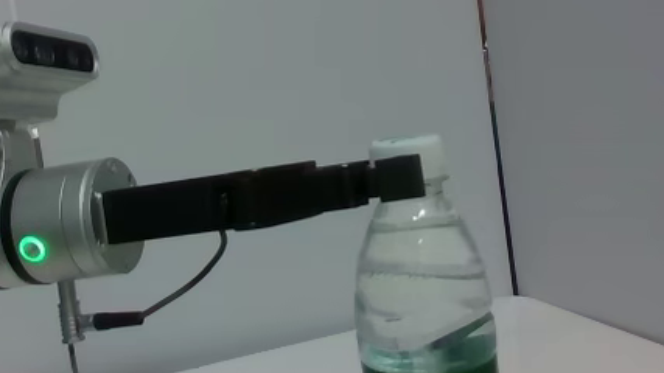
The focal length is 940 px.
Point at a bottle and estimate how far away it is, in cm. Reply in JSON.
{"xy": [426, 338], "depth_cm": 40.8}
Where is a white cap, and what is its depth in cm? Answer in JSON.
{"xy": [426, 145], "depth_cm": 41.6}
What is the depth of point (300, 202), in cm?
42.3
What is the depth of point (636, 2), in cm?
66.9
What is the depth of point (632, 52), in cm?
68.1
